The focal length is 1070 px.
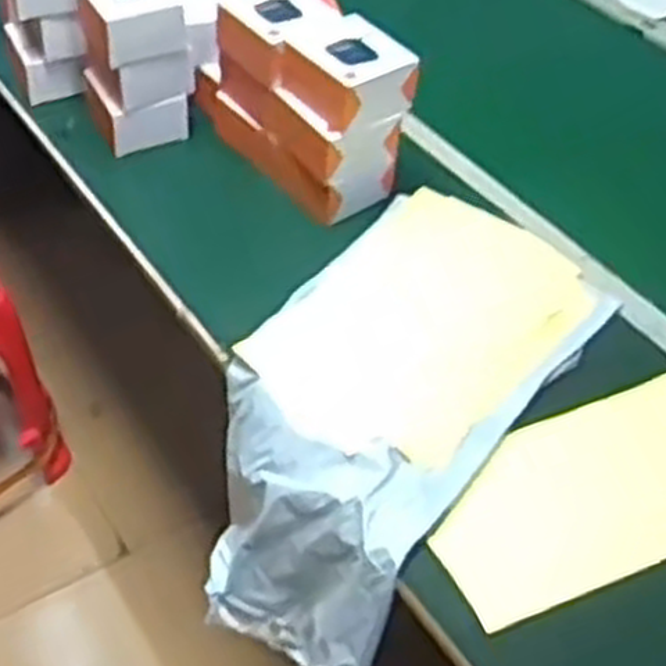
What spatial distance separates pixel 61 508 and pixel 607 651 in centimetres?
104.5

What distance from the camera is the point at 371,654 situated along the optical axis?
93.7 centimetres

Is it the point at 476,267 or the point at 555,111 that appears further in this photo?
the point at 555,111

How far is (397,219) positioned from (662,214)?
0.654 metres

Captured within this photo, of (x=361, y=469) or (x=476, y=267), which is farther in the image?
(x=476, y=267)

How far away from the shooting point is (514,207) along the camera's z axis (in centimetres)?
124.4

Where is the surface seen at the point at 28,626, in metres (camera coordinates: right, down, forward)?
(-0.461, 0.447, 1.583)

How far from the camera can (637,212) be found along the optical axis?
171.3 centimetres

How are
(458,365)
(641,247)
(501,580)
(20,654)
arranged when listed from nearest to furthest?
(501,580) → (458,365) → (20,654) → (641,247)

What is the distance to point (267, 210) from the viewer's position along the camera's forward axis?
4.125 feet

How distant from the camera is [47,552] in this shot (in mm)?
1647

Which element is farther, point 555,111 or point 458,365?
point 555,111

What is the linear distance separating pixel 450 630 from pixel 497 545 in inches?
3.97

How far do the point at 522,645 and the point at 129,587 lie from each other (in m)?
0.875

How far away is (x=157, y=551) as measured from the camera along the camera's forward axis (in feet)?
5.506

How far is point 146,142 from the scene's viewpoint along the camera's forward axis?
49.13 inches

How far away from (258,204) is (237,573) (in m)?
0.444

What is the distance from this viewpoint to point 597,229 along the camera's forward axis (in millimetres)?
1802

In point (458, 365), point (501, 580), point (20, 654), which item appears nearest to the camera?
point (501, 580)

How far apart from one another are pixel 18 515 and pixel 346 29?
96.2 centimetres

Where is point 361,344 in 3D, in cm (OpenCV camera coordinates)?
(2.5, 1.1, 104.0)

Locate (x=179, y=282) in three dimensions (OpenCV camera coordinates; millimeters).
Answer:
(-176, -58, 1211)

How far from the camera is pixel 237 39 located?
117.0 centimetres
